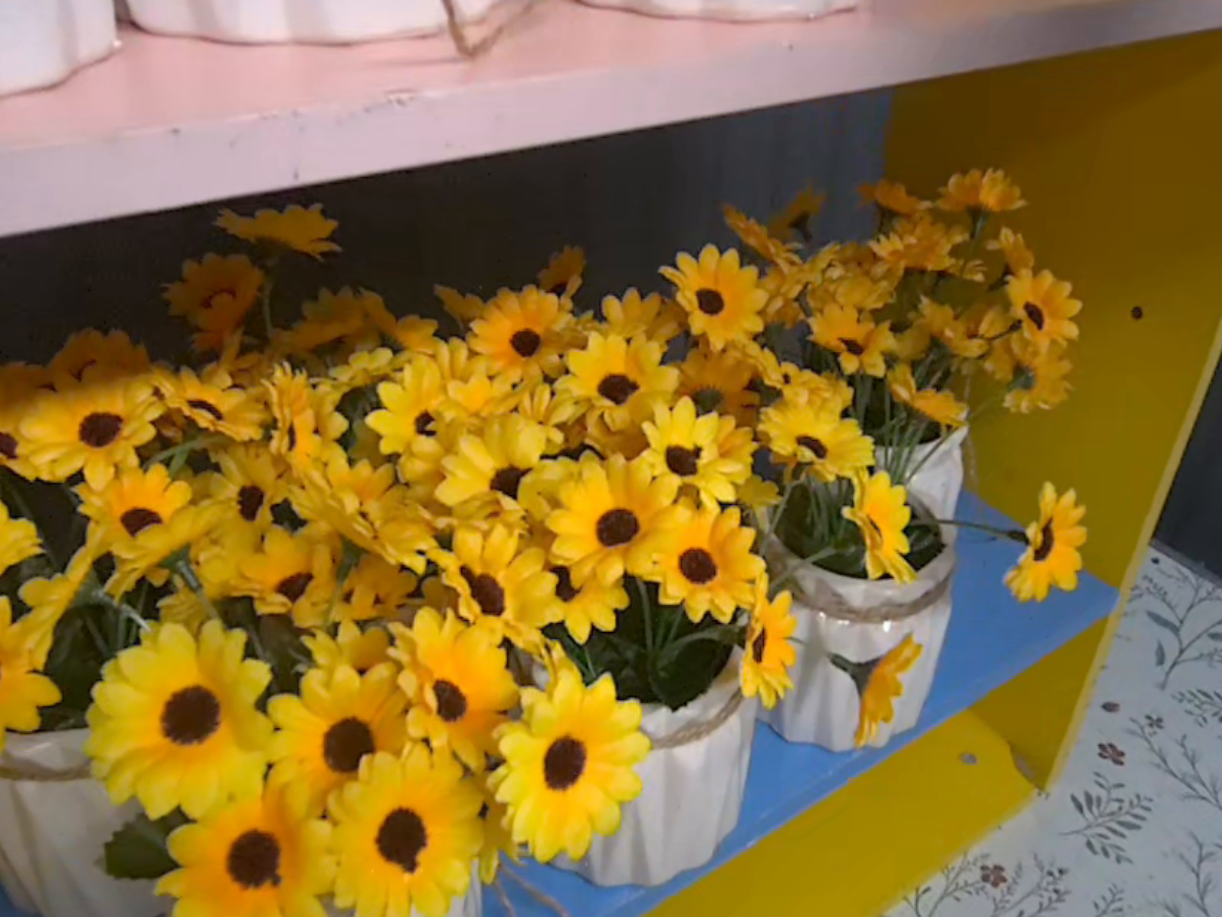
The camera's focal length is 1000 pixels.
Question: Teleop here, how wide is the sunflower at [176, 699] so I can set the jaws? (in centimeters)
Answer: 3.6 centimeters

